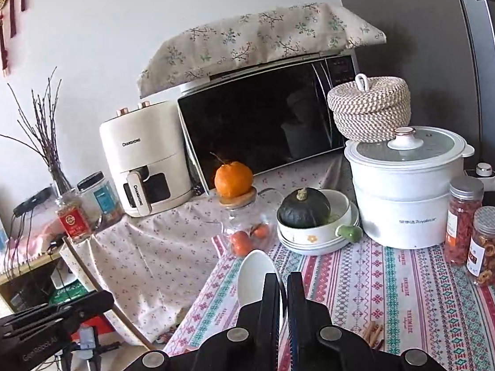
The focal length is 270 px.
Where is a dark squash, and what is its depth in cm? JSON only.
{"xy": [304, 208], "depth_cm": 51.2}
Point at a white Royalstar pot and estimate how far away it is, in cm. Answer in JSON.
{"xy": [402, 178], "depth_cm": 38.9}
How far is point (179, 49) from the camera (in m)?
0.481
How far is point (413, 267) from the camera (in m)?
0.430
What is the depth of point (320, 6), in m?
0.514
